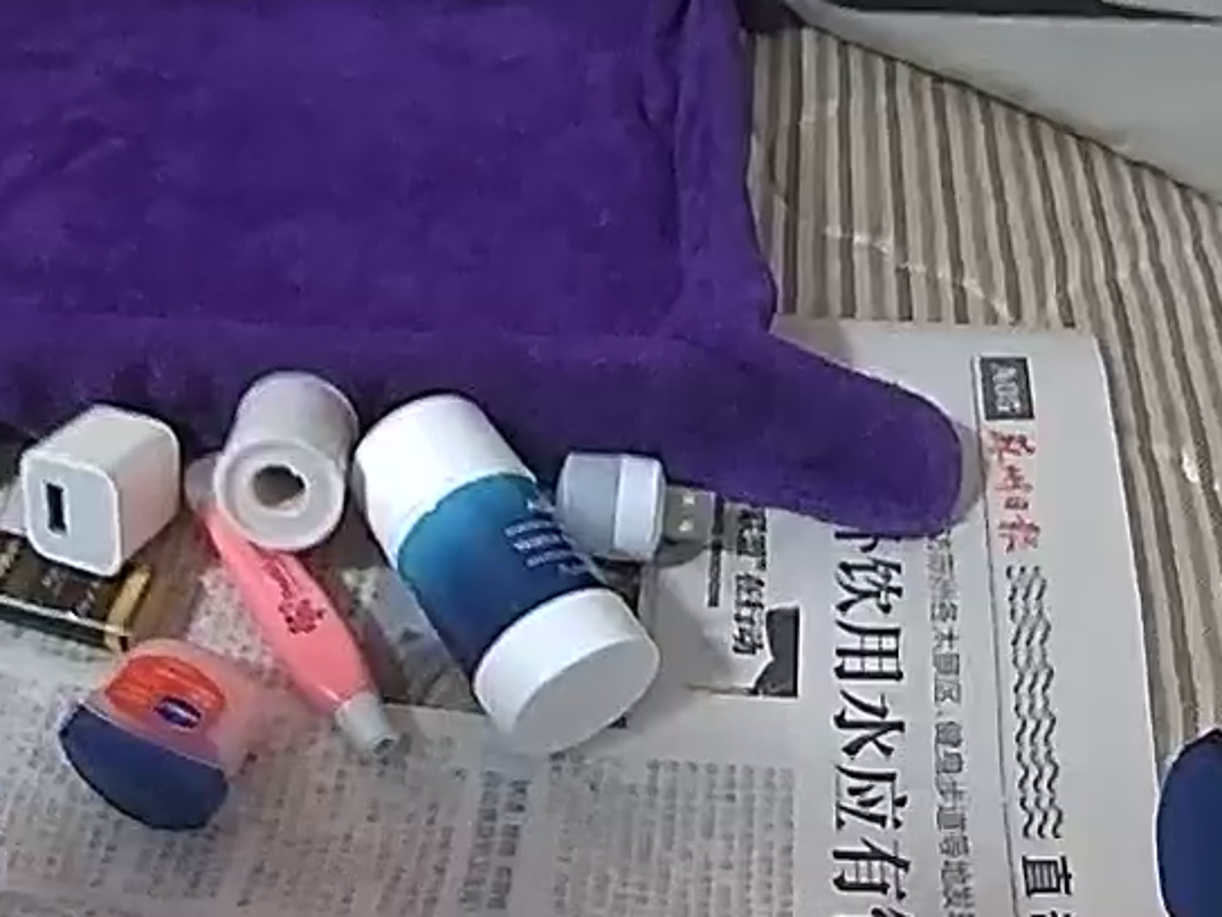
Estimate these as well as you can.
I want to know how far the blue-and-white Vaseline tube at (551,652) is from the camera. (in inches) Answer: roughly 10.2 in
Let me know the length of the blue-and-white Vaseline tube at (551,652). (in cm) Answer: roughly 8.1 cm
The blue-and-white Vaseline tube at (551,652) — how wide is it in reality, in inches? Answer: roughly 1.3 in
